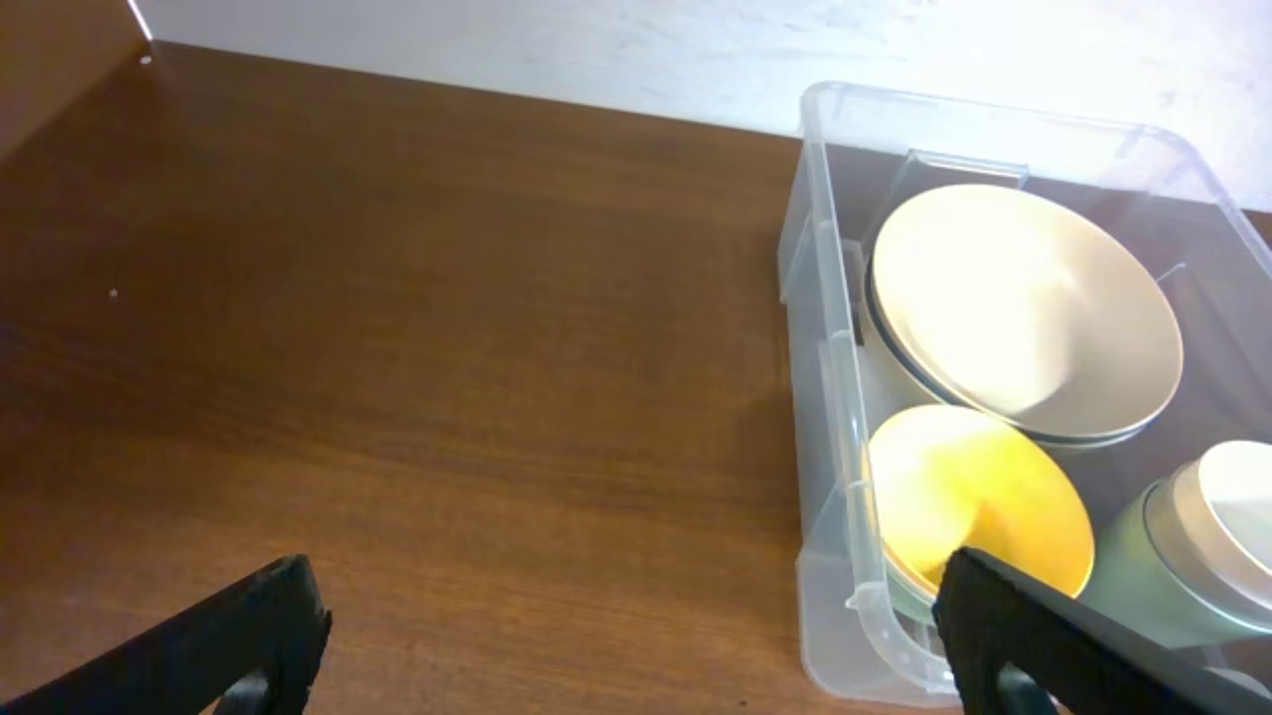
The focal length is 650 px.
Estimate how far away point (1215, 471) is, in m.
0.298
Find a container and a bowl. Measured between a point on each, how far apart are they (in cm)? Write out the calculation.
Container: pixel (895, 145), depth ≈ 48.0 cm
Bowl: pixel (1022, 310), depth ≈ 48.0 cm
Gap in the image plane ≈ 15.6 cm
Depth gap = 48.0 − 48.0 = 0.0 cm
Total distance = √(gap in the image plane² + depth gap²) = √(15.6² + 0.0²) = 15.6 cm
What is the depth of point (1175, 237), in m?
0.447
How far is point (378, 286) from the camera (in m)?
0.480
